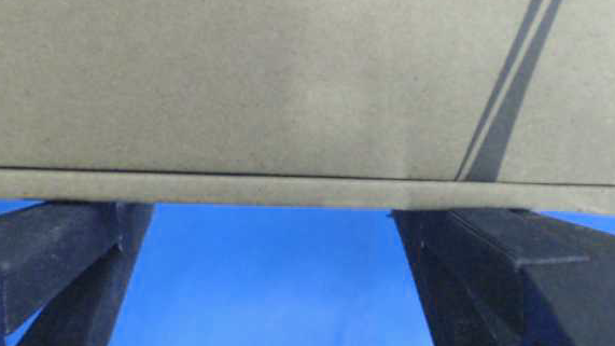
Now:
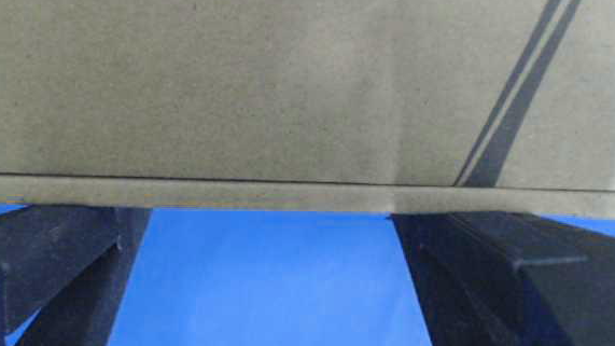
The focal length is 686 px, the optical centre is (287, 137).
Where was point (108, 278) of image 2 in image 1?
on the gripper
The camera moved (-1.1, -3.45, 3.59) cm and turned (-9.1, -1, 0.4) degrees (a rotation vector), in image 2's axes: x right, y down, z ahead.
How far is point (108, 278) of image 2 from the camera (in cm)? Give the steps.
In image 1: it moves with the camera, so can't triangulate
Depth by eye ~ 12.7 cm
